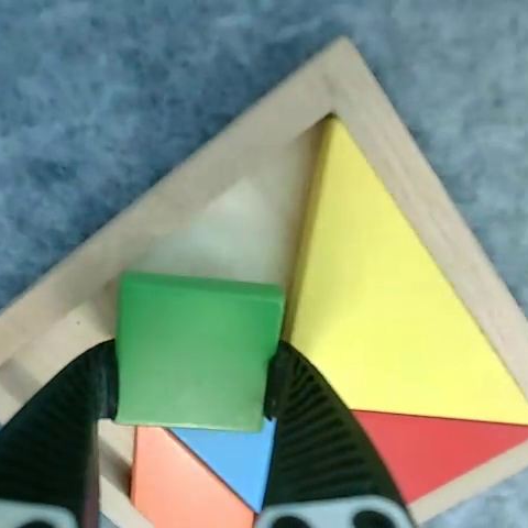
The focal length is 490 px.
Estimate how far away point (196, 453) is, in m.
0.131
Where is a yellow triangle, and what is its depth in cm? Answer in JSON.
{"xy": [382, 323], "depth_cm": 11.7}
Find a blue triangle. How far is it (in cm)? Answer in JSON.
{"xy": [238, 457], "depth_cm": 13.1}
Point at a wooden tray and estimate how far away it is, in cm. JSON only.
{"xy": [220, 217], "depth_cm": 11.5}
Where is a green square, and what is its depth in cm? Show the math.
Position in the image: (196, 338)
Opposite edges: (117, 346), (269, 359)
Size in pixels = √((269 − 117)² + (359 − 346)²) = 153 px
Actual size ≈ 3.4 cm
Distance = focal length × actual size ÷ size in pixels = 490 × 3.4 ÷ 153 = 10.9 cm
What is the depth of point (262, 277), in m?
0.121
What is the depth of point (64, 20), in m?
0.102
